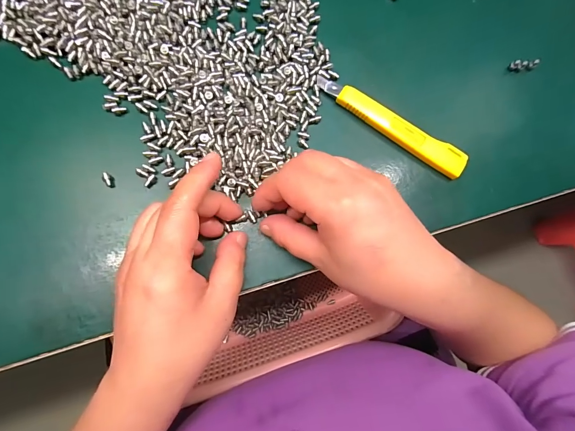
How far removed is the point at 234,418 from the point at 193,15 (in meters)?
0.30

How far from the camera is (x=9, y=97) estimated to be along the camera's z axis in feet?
1.33

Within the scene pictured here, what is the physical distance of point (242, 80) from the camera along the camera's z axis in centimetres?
25.8

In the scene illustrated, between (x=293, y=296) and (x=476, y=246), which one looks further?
(x=476, y=246)

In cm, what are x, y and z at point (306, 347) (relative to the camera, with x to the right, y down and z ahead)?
(2.1, 14.3, 35.7)

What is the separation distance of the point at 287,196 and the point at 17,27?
24.3 centimetres

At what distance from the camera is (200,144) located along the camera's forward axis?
24.7cm

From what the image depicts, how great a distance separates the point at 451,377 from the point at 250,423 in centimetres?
14.2

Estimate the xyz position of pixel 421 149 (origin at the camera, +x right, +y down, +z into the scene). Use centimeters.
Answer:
(10.6, -5.2, 25.5)

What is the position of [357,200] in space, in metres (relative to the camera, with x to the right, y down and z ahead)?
(0.039, -0.009, 0.183)

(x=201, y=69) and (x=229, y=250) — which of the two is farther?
(x=201, y=69)

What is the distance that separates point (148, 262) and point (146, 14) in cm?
19.9

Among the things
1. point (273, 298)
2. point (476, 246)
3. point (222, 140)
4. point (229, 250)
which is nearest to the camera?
point (229, 250)

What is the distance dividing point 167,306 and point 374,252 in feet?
0.38

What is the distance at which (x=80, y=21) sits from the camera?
24.9 centimetres

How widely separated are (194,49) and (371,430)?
0.979ft

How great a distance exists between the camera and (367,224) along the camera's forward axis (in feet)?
0.60

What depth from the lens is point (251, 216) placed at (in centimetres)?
24.2

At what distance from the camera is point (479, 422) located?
19.6cm

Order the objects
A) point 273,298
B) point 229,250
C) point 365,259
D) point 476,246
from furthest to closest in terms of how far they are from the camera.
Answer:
point 476,246 > point 273,298 > point 229,250 > point 365,259

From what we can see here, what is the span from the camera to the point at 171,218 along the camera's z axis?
0.597 feet

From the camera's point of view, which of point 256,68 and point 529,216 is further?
point 529,216

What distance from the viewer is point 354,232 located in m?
0.18
